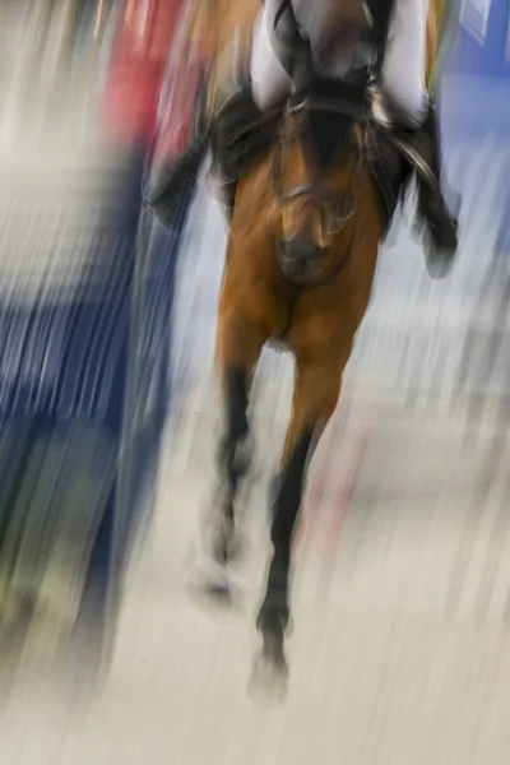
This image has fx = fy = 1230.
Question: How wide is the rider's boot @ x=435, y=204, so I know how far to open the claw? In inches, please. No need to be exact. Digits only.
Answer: 4

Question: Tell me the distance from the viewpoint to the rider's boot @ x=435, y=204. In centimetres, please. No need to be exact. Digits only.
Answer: 298

